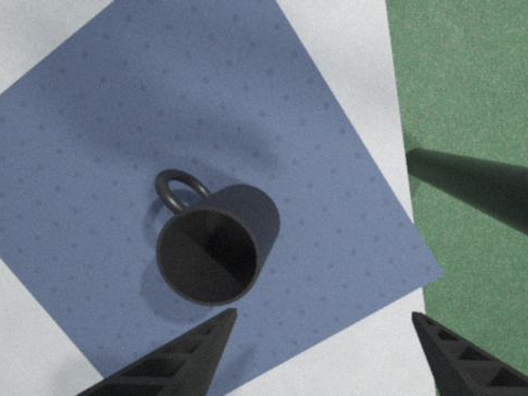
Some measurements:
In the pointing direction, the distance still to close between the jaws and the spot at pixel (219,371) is 18.2 centimetres.
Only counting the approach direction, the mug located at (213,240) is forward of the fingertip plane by 17.0 centimetres.
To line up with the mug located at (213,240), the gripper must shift left.
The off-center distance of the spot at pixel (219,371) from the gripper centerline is 11.6 centimetres left.
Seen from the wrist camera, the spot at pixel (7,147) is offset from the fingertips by 31.3 centimetres left.
